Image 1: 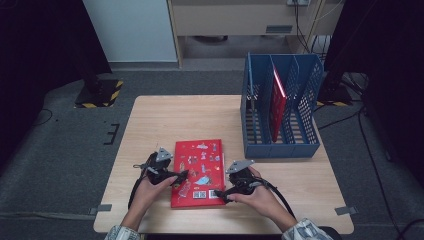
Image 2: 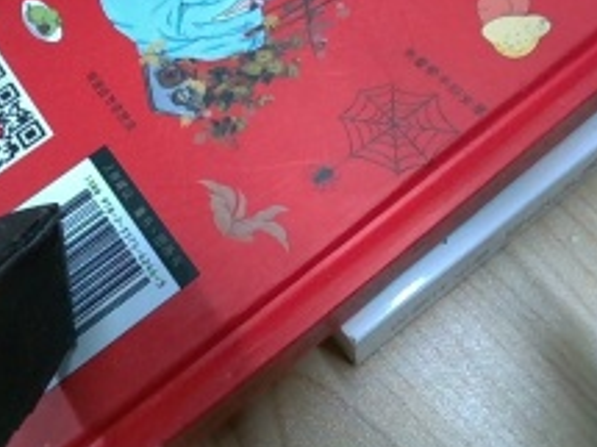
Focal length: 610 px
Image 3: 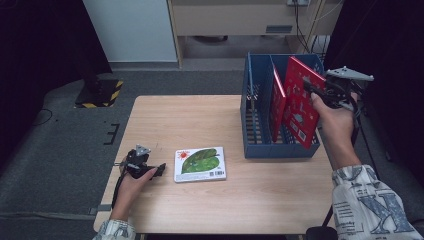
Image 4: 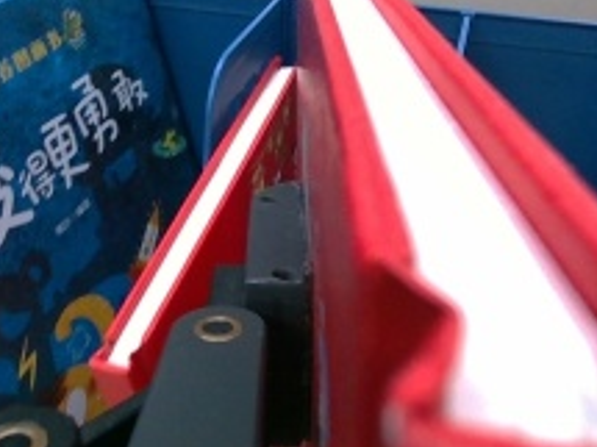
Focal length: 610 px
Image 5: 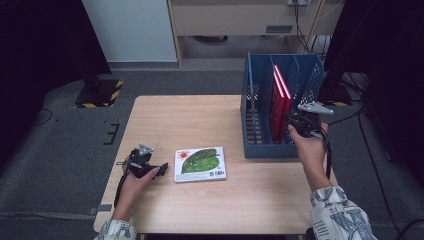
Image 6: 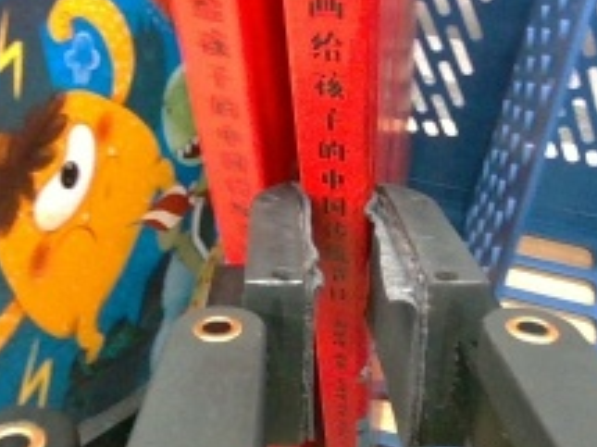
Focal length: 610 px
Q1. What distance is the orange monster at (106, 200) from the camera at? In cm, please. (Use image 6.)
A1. Somewhere near 20.6 cm.

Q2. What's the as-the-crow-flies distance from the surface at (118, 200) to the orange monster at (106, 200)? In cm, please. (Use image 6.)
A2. It's about 0.6 cm.

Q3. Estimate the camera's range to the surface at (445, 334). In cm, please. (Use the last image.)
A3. Maybe 7.6 cm.

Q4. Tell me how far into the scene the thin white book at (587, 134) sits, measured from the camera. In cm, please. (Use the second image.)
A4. Around 11.6 cm.

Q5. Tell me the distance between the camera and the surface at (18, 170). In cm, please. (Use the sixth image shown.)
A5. 16.6 cm from the camera.

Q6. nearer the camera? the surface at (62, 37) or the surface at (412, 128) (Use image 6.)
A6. Should be the surface at (62, 37).

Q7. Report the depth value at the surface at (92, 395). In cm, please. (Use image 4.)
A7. Roughly 28.2 cm.

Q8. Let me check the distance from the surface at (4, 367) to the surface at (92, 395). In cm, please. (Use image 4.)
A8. About 5.9 cm, straight-line.

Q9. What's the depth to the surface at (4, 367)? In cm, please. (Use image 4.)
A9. The depth is 23.0 cm.

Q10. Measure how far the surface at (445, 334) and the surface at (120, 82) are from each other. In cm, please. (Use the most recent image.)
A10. Roughly 16.0 cm.

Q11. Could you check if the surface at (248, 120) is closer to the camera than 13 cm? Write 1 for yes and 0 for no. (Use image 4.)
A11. 0

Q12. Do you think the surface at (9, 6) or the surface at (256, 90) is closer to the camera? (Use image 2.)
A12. That would be the surface at (256, 90).

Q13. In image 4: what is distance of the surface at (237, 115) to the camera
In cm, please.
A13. The depth is 24.1 cm.

